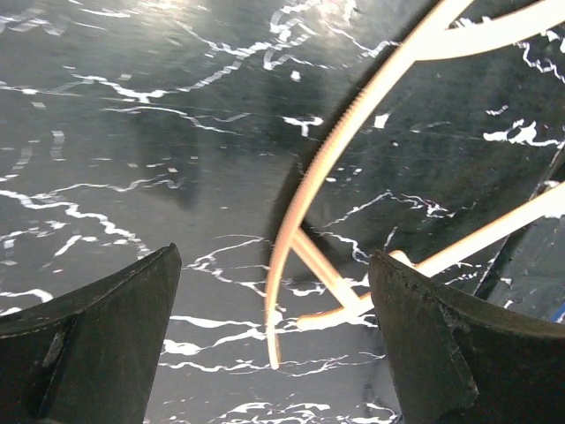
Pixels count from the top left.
Operator: How much greater is the camera distance to point column 298, row 403 than to point column 128, row 335? (in centimeters)
Robot: 17.1 cm.
Operator: From the camera, how far is point column 302, row 42? (in centimeters)
Robot: 13.1 cm.
Operator: Say the depth of point column 188, row 372. (in centimeters)
Robot: 23.5 cm.
Operator: What's the 3D distance point column 199, row 78 to point column 128, row 335? (in centimeters)
Robot: 9.5 cm.
Operator: Estimate the camera's range to point column 375, row 43. (in centimeters)
Robot: 13.4 cm.
Operator: the depth at point column 199, row 78? (in centimeters)
Robot: 13.4 cm.
Operator: Distance between point column 302, row 42 and point column 328, row 280 please
(in centimeters)
Robot: 11.1 cm.
Operator: Not the pixel distance, the real one: how far is point column 298, row 403 from point column 375, row 43? (in centimeters)
Robot: 25.7 cm.
